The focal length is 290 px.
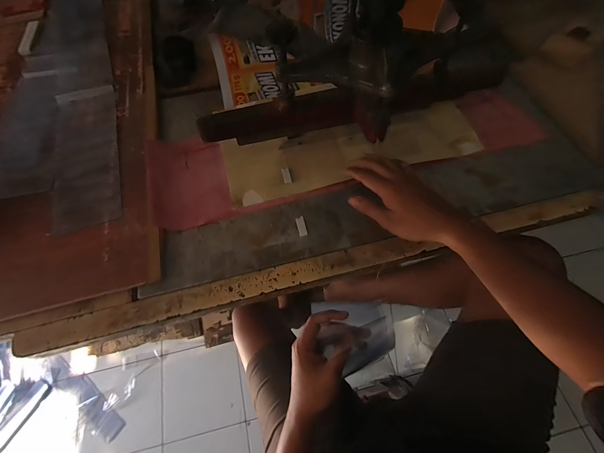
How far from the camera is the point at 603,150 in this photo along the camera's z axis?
507mm

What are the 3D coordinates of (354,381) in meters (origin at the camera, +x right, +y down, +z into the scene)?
(0.211, 0.620, 1.145)

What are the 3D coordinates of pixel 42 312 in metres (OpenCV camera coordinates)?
(-0.333, 0.111, 0.366)

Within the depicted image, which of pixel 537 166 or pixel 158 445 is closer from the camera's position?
pixel 537 166

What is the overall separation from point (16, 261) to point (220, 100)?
416mm

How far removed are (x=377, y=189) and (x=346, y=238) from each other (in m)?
0.084

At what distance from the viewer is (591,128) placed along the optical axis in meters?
0.515

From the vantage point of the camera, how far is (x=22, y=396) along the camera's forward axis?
111.8 cm

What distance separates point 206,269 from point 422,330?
111.4cm

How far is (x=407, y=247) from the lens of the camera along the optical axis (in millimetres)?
424

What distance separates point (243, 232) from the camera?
1.409ft

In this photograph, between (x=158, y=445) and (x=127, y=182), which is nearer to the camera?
(x=127, y=182)

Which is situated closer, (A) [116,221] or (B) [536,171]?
(A) [116,221]

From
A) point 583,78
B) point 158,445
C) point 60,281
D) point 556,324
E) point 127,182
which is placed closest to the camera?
point 556,324

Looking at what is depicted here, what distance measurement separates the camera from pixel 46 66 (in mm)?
588

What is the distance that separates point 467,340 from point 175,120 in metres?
0.705

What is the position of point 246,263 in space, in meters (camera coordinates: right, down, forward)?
(-0.079, 0.052, 0.407)

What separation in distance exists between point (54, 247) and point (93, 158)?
0.162 metres

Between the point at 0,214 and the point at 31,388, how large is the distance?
114.6cm

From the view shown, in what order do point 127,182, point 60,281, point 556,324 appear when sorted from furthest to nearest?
point 127,182 > point 60,281 > point 556,324

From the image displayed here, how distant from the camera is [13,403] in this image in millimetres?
1103

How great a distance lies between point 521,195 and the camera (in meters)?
0.453

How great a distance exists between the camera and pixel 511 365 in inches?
20.32
